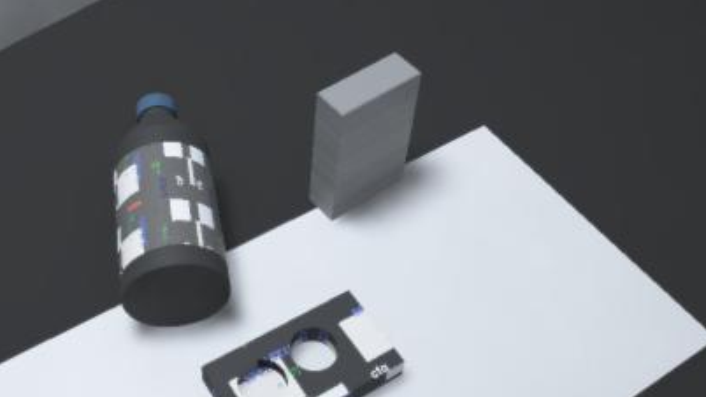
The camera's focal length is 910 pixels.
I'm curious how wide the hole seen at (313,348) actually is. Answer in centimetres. 3.1 centimetres
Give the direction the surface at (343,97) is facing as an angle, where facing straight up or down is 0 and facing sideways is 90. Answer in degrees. 0 degrees
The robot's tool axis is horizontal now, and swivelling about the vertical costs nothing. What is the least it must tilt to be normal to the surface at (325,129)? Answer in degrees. 0 degrees
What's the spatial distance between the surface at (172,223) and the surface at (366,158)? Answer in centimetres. 15.0 centimetres
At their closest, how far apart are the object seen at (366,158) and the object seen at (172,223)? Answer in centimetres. 7.1 centimetres
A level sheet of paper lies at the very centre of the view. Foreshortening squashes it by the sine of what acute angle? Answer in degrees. 50 degrees
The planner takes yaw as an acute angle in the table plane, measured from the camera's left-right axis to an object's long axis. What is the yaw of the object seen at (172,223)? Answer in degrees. 77 degrees
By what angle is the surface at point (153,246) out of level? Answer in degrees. 19 degrees
